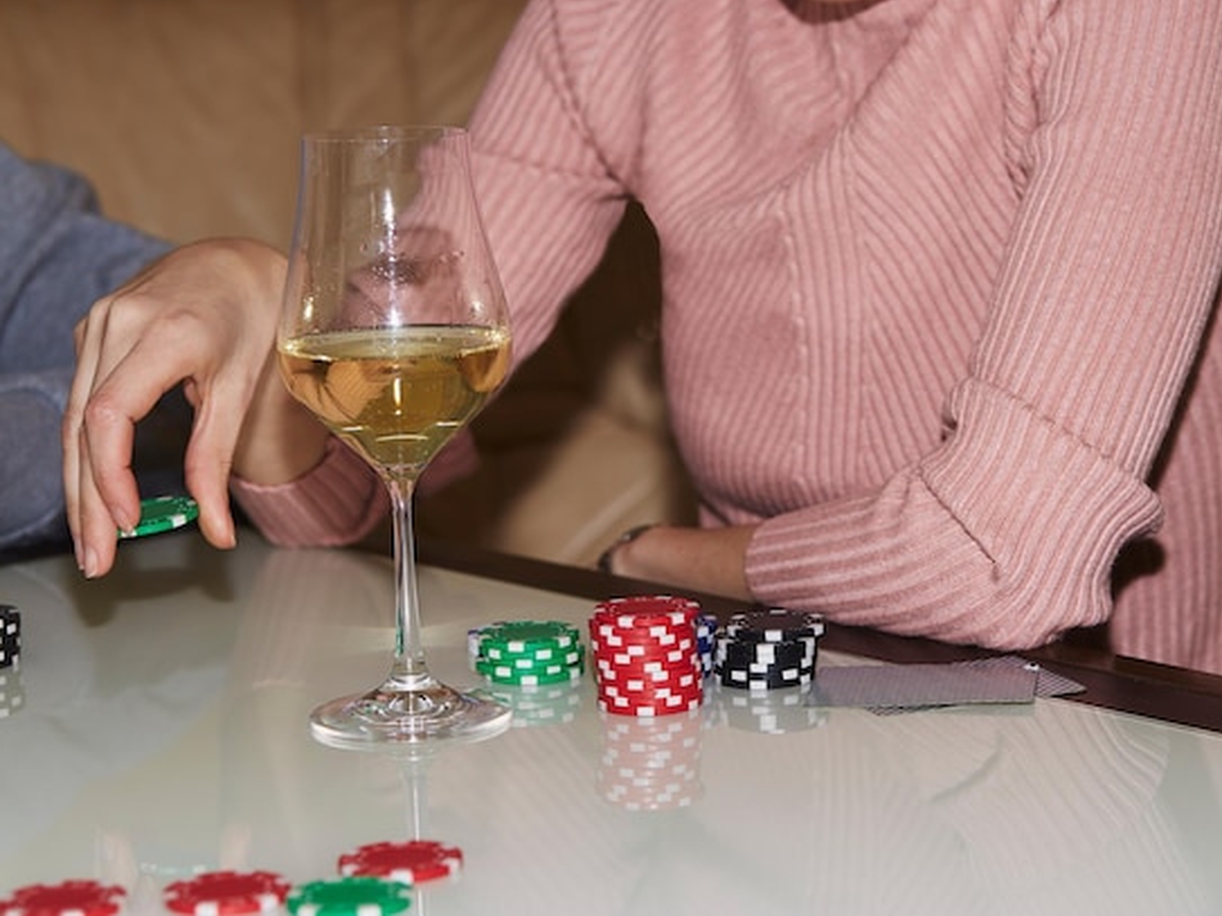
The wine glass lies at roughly 112 centimetres from the camera.
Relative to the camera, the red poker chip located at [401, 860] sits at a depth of 98 centimetres.
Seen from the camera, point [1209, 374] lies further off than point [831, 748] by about 45 centimetres.
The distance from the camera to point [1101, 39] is 138 centimetres.
